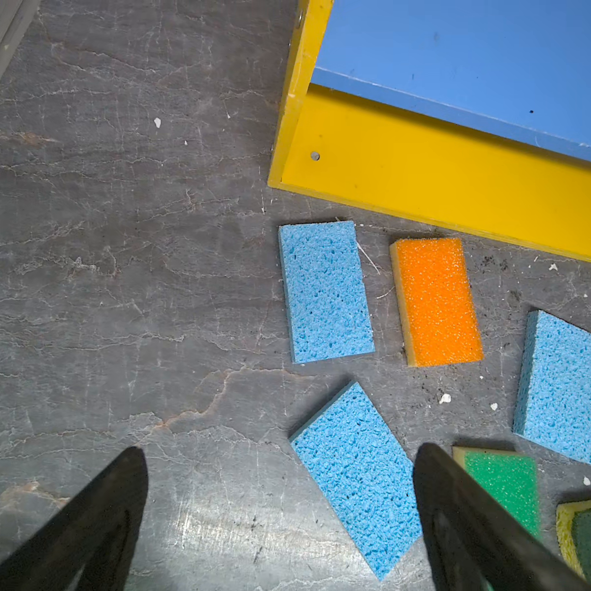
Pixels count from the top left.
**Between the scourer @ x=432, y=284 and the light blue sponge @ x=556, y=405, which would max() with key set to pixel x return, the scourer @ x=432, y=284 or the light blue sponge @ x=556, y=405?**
The light blue sponge

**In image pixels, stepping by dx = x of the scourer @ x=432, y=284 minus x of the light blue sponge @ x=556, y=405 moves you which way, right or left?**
Left

